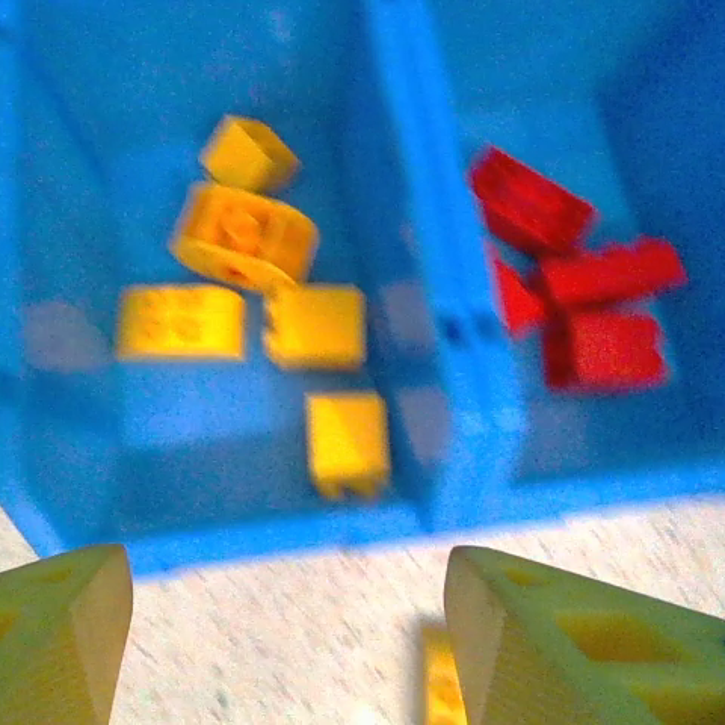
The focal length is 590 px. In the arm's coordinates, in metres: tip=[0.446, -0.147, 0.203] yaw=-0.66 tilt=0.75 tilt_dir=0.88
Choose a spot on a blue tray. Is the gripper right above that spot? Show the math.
Blue tray: at (249, 536)
Where the gripper would land: (278, 548)
Offset right in the image ≈ -0.011 m
Offset up in the image ≈ 0.004 m
Image right, in the arm's axes = (cos(yaw), sin(yaw)) = (cos(-0.66), sin(-0.66)) = (0.790, -0.613)
Image up, in the arm's axes = (-sin(yaw), cos(yaw)) = (0.613, 0.790)
Move = offset right × image right + offset up × image up = -0.011 × (0.790, -0.613) + 0.004 × (0.613, 0.790) = (-0.006, 0.010) m
Target = tip + move = (0.446, -0.147) + (-0.006, 0.010) = (0.440, -0.137) m
Distance to move = √((-0.006)² + 0.010²) = 0.012 m
Lined up (within 0.02 m)? 0.012 < 0.02, so yes
